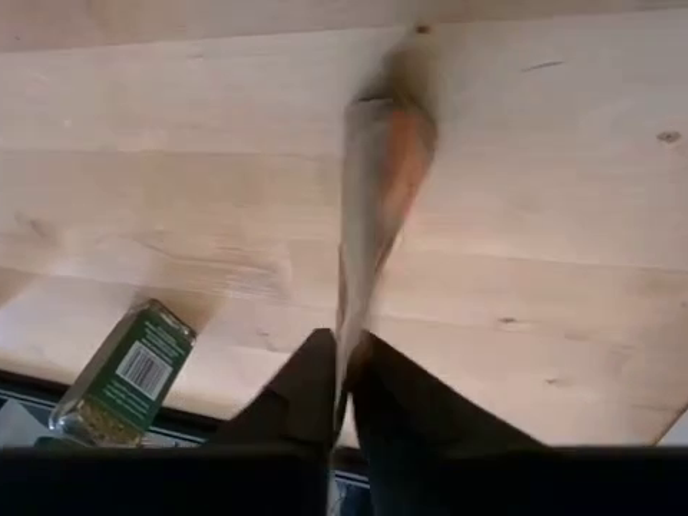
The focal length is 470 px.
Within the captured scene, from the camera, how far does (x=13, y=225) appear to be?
0.265m

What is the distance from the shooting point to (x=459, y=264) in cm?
20.7

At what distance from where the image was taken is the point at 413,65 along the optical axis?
0.153m

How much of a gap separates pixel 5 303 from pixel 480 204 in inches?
13.97

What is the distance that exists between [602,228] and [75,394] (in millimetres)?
263

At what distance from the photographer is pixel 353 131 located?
0.171 meters

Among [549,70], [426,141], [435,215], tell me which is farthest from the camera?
[435,215]

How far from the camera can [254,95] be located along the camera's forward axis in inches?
6.81

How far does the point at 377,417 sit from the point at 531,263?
0.434 ft

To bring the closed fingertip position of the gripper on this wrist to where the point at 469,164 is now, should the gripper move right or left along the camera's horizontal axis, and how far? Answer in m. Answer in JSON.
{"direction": "right", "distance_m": 0.044}

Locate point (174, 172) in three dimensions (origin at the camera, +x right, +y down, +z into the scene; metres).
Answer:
(-0.078, -0.039, 0.208)

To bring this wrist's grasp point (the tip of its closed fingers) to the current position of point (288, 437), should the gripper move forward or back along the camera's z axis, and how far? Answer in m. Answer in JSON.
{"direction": "back", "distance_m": 0.054}

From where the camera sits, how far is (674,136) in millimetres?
152

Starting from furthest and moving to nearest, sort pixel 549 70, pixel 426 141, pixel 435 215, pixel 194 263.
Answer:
pixel 194 263, pixel 435 215, pixel 426 141, pixel 549 70

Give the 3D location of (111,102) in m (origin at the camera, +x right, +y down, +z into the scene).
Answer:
(-0.099, -0.066, 0.189)

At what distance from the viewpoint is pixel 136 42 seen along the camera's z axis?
0.168 m

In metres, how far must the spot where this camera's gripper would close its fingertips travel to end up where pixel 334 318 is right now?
0.144

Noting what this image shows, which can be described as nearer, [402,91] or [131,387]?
[402,91]

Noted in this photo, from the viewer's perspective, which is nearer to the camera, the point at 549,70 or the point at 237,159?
the point at 549,70

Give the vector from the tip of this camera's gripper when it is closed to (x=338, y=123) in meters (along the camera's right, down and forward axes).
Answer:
(-0.003, -0.070, 0.064)

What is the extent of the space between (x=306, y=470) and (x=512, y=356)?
0.719 ft

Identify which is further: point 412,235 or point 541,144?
point 412,235

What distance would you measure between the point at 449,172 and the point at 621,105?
0.056 metres

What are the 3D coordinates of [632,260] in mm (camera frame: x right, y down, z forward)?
(110, 1, 186)

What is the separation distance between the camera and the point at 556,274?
0.198 m

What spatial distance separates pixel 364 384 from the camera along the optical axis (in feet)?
0.310

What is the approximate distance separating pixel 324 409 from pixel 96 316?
0.995 feet
